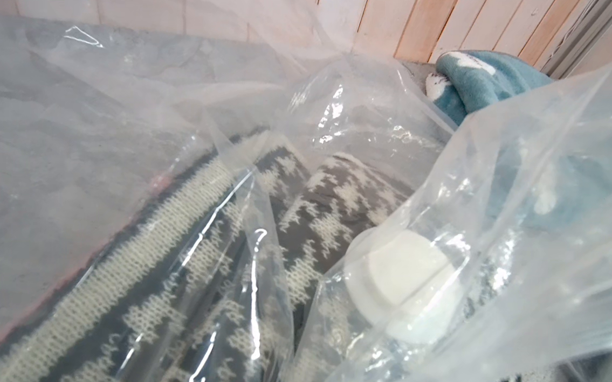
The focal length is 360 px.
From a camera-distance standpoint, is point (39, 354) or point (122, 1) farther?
point (122, 1)

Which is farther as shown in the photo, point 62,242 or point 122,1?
point 122,1

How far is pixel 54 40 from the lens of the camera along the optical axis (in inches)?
13.06

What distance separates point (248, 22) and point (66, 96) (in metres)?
0.201

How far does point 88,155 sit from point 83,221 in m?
0.053

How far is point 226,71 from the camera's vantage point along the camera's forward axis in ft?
1.199

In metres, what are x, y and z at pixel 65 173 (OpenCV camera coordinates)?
(-0.156, -0.009, 0.254)

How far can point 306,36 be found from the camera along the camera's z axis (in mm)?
453

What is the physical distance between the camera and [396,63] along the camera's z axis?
47.4 cm

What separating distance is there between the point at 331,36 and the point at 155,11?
0.194m

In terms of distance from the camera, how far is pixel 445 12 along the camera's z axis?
49.4 centimetres

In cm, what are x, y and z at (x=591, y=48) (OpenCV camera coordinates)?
(46.6, -21.4, 58.7)

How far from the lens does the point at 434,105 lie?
41.3cm

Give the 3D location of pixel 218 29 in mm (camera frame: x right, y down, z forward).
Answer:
(-89, -155, 414)

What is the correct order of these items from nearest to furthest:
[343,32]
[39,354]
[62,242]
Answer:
[39,354] → [62,242] → [343,32]

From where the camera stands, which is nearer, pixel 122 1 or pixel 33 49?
pixel 33 49

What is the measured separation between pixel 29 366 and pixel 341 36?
17.08 inches

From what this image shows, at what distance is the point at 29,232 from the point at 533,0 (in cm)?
63.5

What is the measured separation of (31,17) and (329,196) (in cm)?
30.3

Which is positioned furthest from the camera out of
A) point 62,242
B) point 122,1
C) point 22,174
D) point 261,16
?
point 261,16

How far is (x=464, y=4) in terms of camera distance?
1.624 ft

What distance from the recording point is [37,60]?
0.313 meters

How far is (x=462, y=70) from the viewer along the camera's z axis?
15.35 inches
